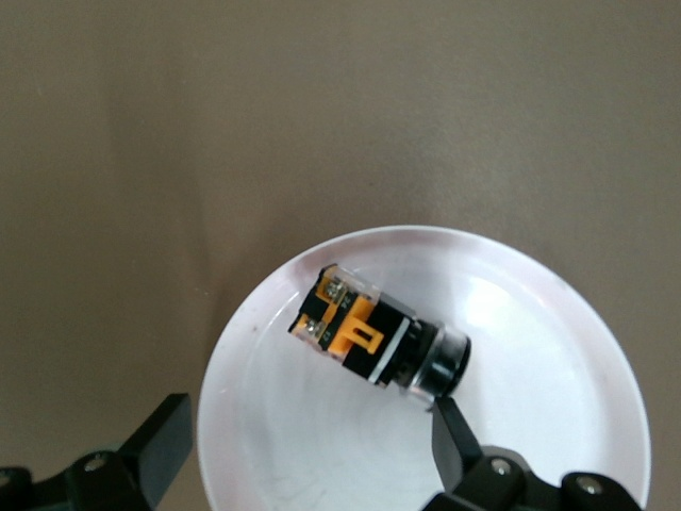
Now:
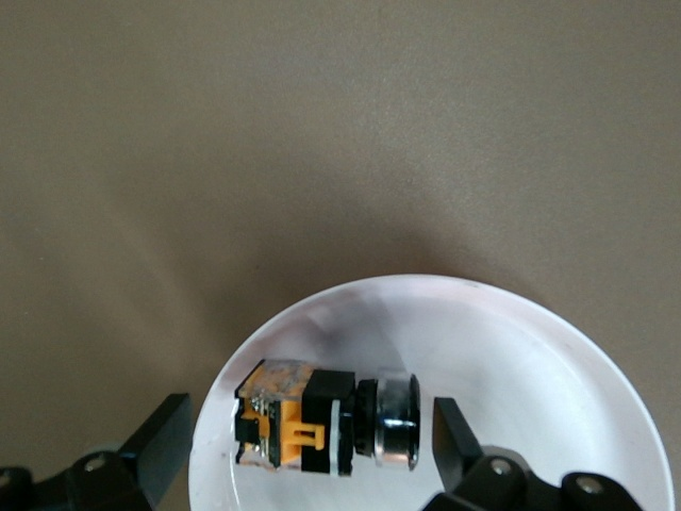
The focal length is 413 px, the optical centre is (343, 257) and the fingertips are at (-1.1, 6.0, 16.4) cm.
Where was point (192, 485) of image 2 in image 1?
[220, 338]
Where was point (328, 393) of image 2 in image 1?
[400, 309]
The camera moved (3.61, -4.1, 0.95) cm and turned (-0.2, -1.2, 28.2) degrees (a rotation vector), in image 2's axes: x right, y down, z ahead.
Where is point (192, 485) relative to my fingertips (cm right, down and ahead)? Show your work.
Same point in image 1: (220, 338)
Lens distortion: small
With the camera's turn undone = (220, 338) rotated by (0.2, 1.2, -28.2) degrees = (281, 382)
Disparity in y = 382 - 485 = -103 px
Pixels from centre = 382 - 257 = 125 px
Depth = (focal length × move down - pixels from centre × move ahead) / disparity = (413 × (-4.1) - 125 × 0.95) / (-103) = (-1693.3 - 118.75) / (-103) = -1812.05 / (-103) = 17.6 cm
Right of the camera ≈ -6.5 cm
Down from the camera ≈ 9.9 cm
From the fingertips = (right, down, depth) - fingertips = (-6.5, 9.9, 17.6) - (-1.1, 6.0, 16.4) = (-5.4, 3.9, 1.2) cm
If I closed now, would that point be between the fingertips? no
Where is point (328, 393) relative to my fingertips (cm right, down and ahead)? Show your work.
Same point in image 1: (400, 309)
Lens distortion: small
With the camera's turn undone = (400, 309) rotated by (0.2, 1.2, -28.2) degrees = (426, 272)
Disparity in y = 272 - 393 = -121 px
Pixels from centre = 272 - 257 = 15 px
Depth = (focal length × move down - pixels from centre × move ahead) / disparity = (413 × (-4.1) - 15 × 0.95) / (-121) = (-1693.3 - 14.25) / (-121) = -1707.55 / (-121) = 14.1 cm
Right of the camera = (x - centre x) × depth / focal length = (328 - 343) × 14.1 / 413 = -0.5 cm
Down from the camera = (y - centre y) × depth / focal length = (393 - 257) × 14.1 / 413 = 4.6 cm
From the fingertips = (right, down, depth) - fingertips = (-0.5, 4.6, 14.1) - (-1.1, 6.0, 16.4) = (0.6, -1.4, -2.3) cm
If I closed now, would that point be between the fingertips? maybe
